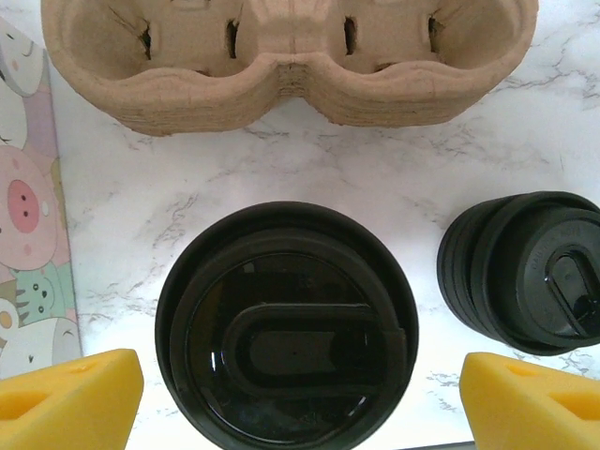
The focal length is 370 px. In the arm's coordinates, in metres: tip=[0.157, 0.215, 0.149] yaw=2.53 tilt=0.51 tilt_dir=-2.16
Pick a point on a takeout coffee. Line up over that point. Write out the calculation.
Takeout coffee: at (285, 328)
Going straight down, the gripper lands at: (302, 346)
Error right in the image ≈ -0.005 m
Error up in the image ≈ 0.005 m
Image right, in the arm's axes = (cos(yaw), sin(yaw)) = (cos(2.53), sin(2.53)) = (-0.819, 0.574)
Image up, in the arm's axes = (-sin(yaw), cos(yaw)) = (-0.574, -0.819)
Move = error right × image right + error up × image up = -0.005 × (-0.819, 0.574) + 0.005 × (-0.574, -0.819) = (0.001, -0.007) m
Target = tip + move = (0.157, 0.215) + (0.001, -0.007) = (0.158, 0.208) m
Length of the move = √(0.001² + (-0.007)²) = 0.007 m
Lined up to begin with (within 0.02 m)? 0.007 < 0.02, so yes
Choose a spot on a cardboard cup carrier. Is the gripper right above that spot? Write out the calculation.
Cardboard cup carrier: at (280, 56)
Going straight down, the gripper lands at: (302, 346)
Error right in the image ≈ -0.010 m
Error up in the image ≈ 0.113 m
Image right, in the arm's axes = (cos(yaw), sin(yaw)) = (cos(2.53), sin(2.53)) = (-0.819, 0.574)
Image up, in the arm's axes = (-sin(yaw), cos(yaw)) = (-0.574, -0.819)
Move = error right × image right + error up × image up = -0.010 × (-0.819, 0.574) + 0.113 × (-0.574, -0.819) = (-0.057, -0.098) m
Target = tip + move = (0.157, 0.215) + (-0.057, -0.098) = (0.100, 0.117) m
Length of the move = √((-0.057)² + (-0.098)²) = 0.113 m
Lined up (within 0.02 m)? 0.113 ≥ 0.02, so no
